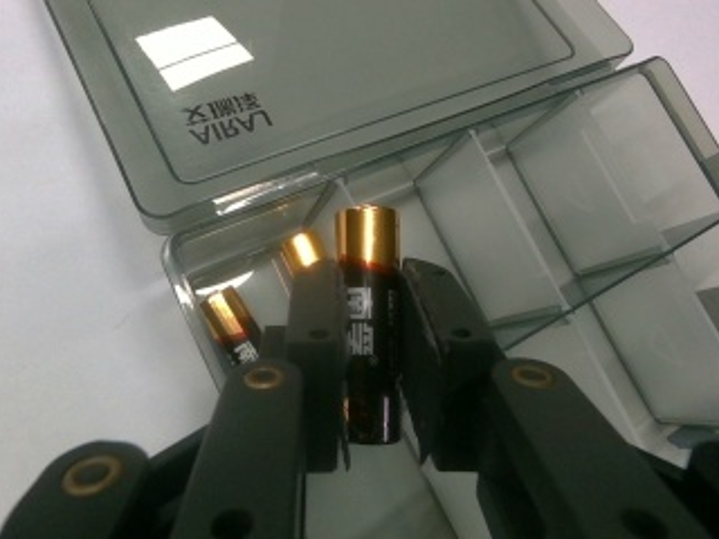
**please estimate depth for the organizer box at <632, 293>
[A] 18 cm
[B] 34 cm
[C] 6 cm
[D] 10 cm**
A

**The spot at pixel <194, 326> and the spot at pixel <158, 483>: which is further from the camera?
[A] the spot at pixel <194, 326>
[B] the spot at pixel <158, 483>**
A

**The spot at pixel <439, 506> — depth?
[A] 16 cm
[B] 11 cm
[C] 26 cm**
A

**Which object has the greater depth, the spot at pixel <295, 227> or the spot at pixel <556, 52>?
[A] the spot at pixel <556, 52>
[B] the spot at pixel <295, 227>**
A

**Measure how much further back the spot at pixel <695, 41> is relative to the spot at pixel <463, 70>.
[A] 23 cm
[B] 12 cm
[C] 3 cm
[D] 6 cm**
D

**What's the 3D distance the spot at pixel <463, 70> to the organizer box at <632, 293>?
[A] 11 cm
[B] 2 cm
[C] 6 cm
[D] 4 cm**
A

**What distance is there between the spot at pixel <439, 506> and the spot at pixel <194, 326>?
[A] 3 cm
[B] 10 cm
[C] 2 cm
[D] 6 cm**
B

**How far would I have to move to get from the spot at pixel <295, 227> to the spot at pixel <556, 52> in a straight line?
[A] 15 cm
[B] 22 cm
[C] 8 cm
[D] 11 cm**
A

